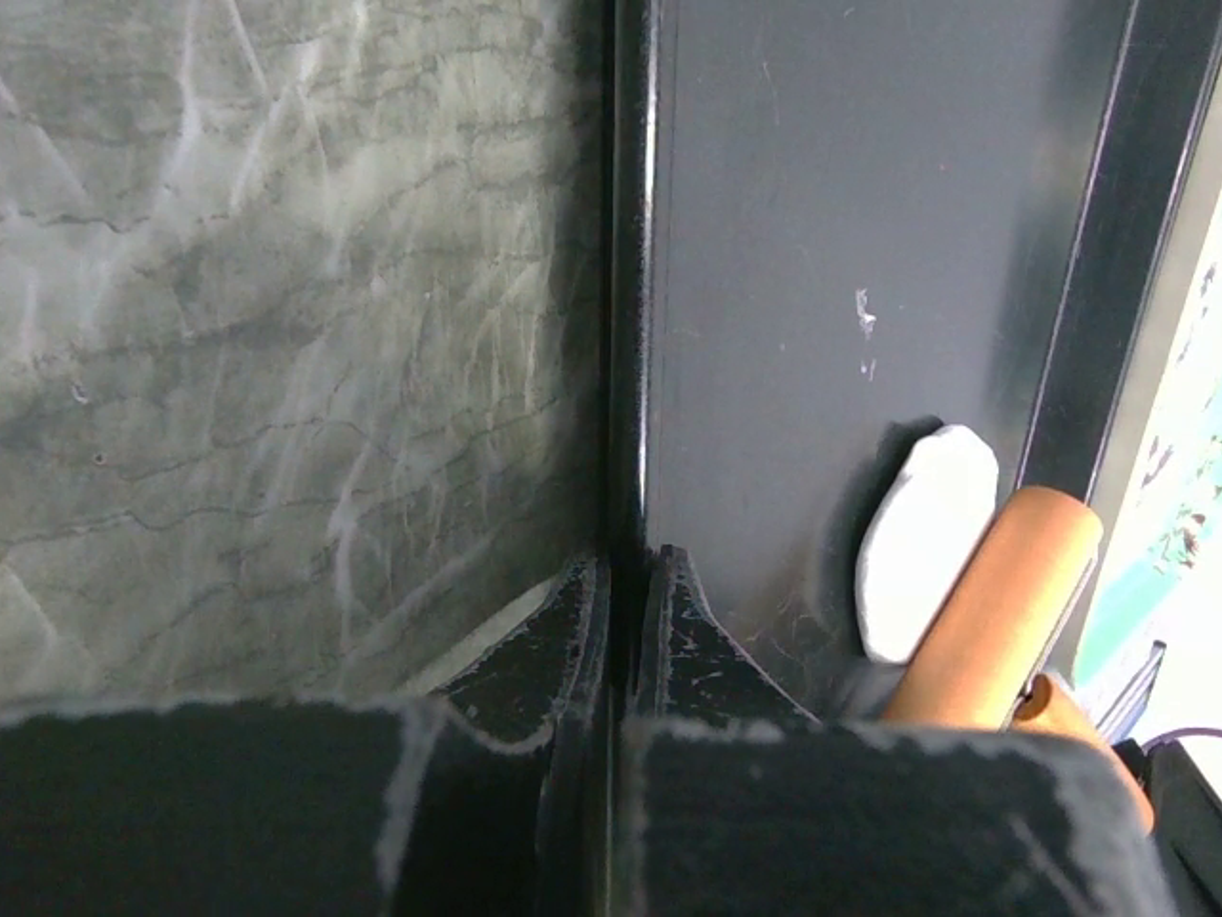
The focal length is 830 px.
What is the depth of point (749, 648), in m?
0.214
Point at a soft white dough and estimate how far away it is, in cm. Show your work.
Pixel: (932, 514)
Edge pixels: (863, 640), (978, 437)
Size in pixels = sqrt((978 - 863)^2 + (640 - 437)^2) = 233 px
Actual size ≈ 7.6 cm
Distance from the camera = focal length * actual size / size in pixels = 830 * 7.6 / 233 = 27.1 cm
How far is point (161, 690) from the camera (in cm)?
10.8
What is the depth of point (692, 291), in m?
0.157
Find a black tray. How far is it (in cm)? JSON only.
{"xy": [905, 161], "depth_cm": 19.7}
